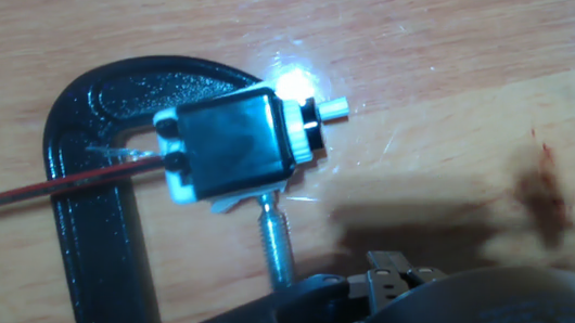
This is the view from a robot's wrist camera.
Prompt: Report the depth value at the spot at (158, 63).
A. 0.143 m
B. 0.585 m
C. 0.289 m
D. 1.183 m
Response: C

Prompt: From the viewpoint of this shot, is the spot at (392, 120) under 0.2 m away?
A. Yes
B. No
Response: B

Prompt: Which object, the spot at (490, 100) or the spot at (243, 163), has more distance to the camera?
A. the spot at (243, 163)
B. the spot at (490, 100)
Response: B

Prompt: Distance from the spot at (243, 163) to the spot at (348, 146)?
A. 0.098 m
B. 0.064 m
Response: A

